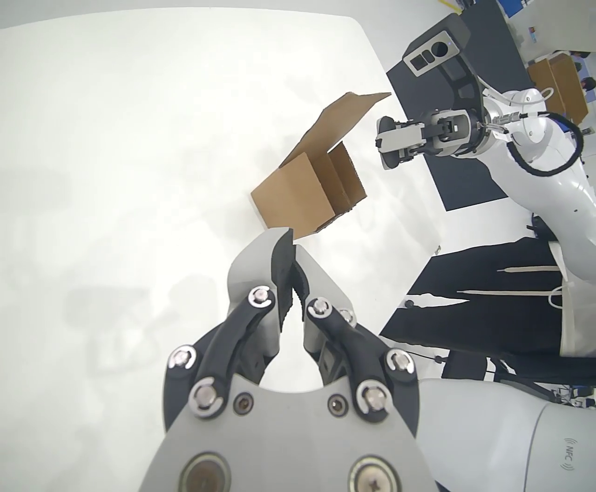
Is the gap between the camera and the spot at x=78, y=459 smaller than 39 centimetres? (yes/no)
Yes.
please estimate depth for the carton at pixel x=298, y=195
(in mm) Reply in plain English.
The carton at pixel x=298, y=195 has a depth from the camera of 232 millimetres.
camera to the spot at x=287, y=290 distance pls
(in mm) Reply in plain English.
The depth of the spot at x=287, y=290 is 112 millimetres.
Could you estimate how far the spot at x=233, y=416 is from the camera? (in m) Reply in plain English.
The camera is separated from the spot at x=233, y=416 by 0.054 metres.
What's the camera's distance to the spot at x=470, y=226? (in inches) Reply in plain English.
In camera coordinates, the spot at x=470, y=226 has a depth of 97.8 inches.
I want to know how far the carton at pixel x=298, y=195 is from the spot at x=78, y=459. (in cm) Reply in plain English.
The segment joining the carton at pixel x=298, y=195 and the spot at x=78, y=459 has a length of 31.9 centimetres.
